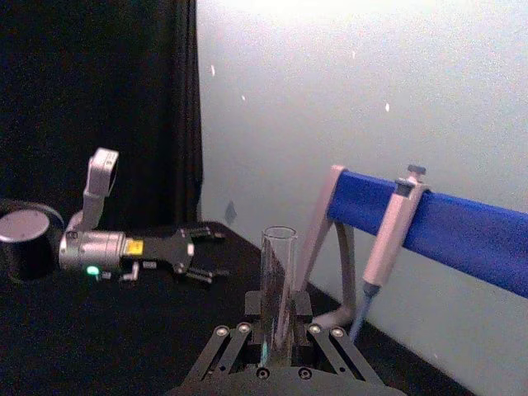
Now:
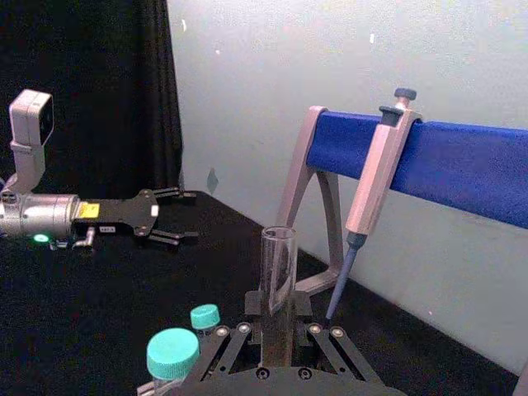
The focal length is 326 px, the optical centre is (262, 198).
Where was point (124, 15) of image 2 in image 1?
[159, 59]
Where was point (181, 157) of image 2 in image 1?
[201, 189]
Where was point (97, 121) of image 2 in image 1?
[126, 153]
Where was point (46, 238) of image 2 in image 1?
[97, 271]
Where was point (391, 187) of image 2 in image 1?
[403, 246]
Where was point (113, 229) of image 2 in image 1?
[154, 265]
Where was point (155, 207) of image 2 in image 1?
[191, 246]
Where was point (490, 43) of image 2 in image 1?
[488, 126]
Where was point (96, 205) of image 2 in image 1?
[141, 243]
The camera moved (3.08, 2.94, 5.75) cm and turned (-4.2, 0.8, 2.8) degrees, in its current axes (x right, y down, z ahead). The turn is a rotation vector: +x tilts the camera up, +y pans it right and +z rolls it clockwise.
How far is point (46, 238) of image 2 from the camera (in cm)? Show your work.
Same point in image 1: (97, 271)
Lens distortion: small
With the camera's turn undone = (97, 271) rotated by (4.2, -0.8, -2.8) degrees = (97, 255)
Disparity in x = 97 - 46 = 51 px
Pixels from centre = 97 - 262 = -165 px
Depth = (focal length * move right - pixels from centre * move ahead) / disparity = (326 * 3.08 - (-165) * 5.75) / 51 = (1004.08 - (-948.75)) / 51 = 1952.83 / 51 = 38.3 cm
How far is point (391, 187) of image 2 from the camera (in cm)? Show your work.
Same point in image 1: (403, 246)
Lens distortion: small
With the camera's turn undone = (403, 246) rotated by (4.2, -0.8, -2.8) degrees = (398, 215)
Disparity in y = 215 - 187 = 28 px
Pixels from centre = 215 - 198 = 17 px
Depth = (focal length * move down - pixels from centre * move ahead) / disparity = (326 * 2.94 - 17 * 5.75) / 28 = (958.44 - 97.75) / 28 = 860.69 / 28 = 30.7 cm
